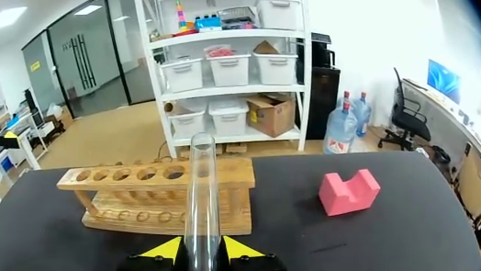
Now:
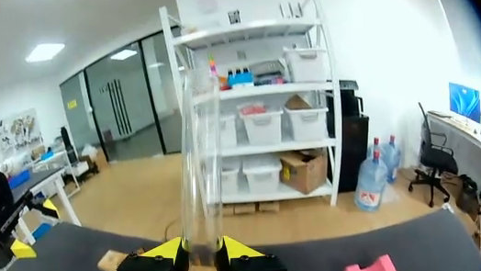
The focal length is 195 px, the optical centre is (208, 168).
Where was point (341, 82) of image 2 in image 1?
[313, 34]
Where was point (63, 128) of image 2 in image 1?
[27, 90]
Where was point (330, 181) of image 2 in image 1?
[298, 126]
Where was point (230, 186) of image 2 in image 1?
[196, 128]
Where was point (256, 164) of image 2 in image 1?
[222, 106]
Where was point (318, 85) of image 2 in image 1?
[289, 33]
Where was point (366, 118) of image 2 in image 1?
[337, 71]
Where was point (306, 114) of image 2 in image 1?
[274, 58]
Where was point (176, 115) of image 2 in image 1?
[142, 65]
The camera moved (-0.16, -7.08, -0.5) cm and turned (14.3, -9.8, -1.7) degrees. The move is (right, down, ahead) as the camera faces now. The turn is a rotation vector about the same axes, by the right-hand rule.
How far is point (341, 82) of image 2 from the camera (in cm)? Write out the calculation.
Match in image 1: (313, 34)
Lens distortion: too large to triangulate
Depth by eye ≈ 132.6 cm
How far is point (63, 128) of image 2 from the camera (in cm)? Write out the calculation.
Match in image 1: (27, 90)
Lens distortion: too large to triangulate
Depth by eye ≈ 291.3 cm
